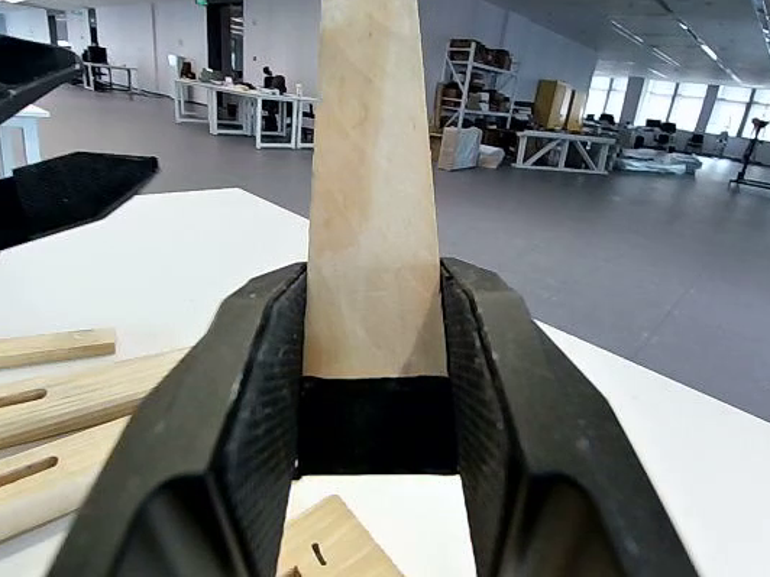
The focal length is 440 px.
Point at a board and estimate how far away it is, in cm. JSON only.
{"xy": [372, 323], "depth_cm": 9.0}
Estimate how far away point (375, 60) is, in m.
0.11
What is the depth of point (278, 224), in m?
0.69
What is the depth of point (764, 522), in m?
0.26
